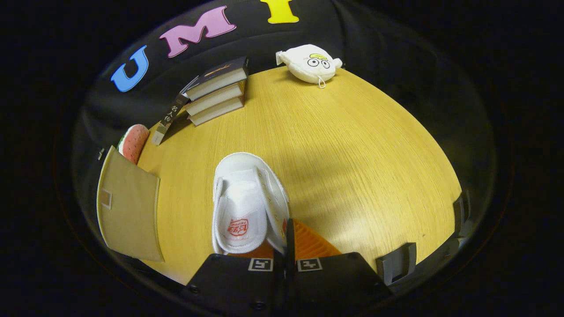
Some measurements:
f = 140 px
Looking at this photo, what's the depth of the white plush toy at (308,64)?
[A] 467 millimetres
[B] 279 millimetres
[C] 783 millimetres
Answer: B
does the surface at (261,117) sit closer to the lens than the wooden table at (361,145) does
[A] Yes
[B] No
Answer: B
Distance from camera: which is greater, the surface at (372,126) or the surface at (320,203)?
[A] the surface at (320,203)
[B] the surface at (372,126)
Answer: B
Between the surface at (379,183) and the surface at (230,87), which is nearer the lens?
[A] the surface at (230,87)
[B] the surface at (379,183)
Answer: B
depth from camera for the surface at (352,122)
[A] 497 millimetres
[B] 241 millimetres
Answer: B
